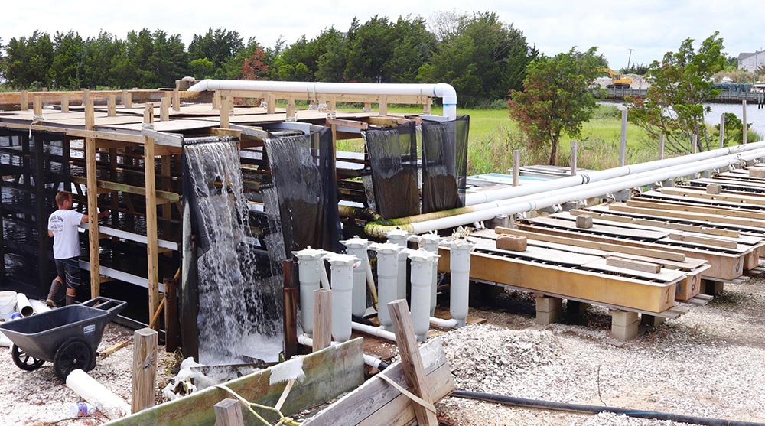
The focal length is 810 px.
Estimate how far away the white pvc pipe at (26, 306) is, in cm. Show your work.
Edge pixels: (23, 293), (23, 316)
Physical size ≈ 31.5 cm
Size in the image = 316 − 293 = 23 px
Distance from the camera = focal length × physical size ÷ size in the image = 810 × 31.5 ÷ 23 = 1109.3 cm
